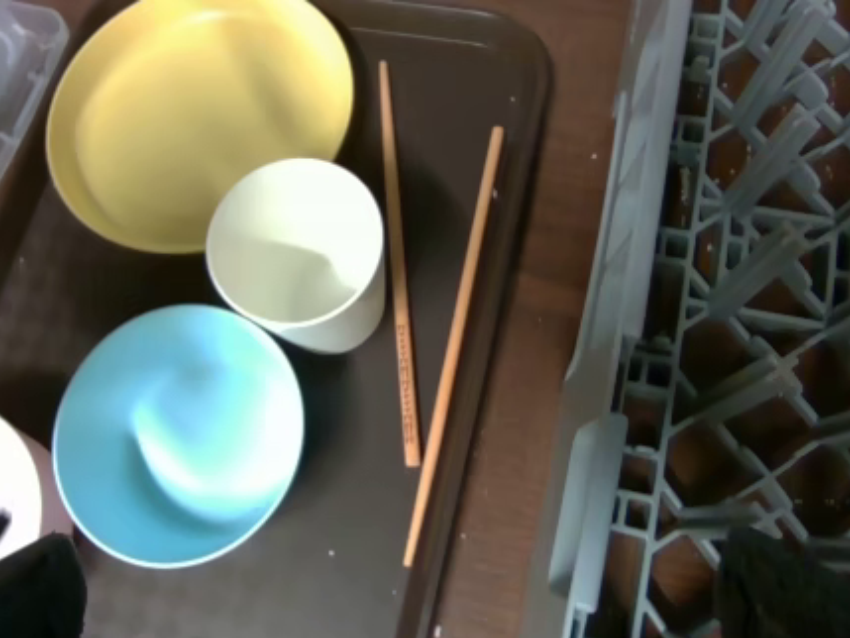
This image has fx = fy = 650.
<question>What advance is still needed to bring the fingertips level with the cup located at (298, 220) (mm)? Answer in a sentence.</question>
<answer>In the gripper's forward direction, the gap from the tips to the cup located at (298, 220) measures 241 millimeters.</answer>
<question>How far are the tips of the gripper jaws from the blue bowl located at (179, 432) (mm)? Answer in a sentence.</question>
<answer>The blue bowl located at (179, 432) sits 266 millimeters from the gripper's fingertips.</answer>
<question>How far should you strafe to line up with the cup located at (298, 220) (mm)? Answer in a sentence.</question>
<answer>The side offset from the fingertips to the cup located at (298, 220) works out to 45 millimeters to the left.</answer>
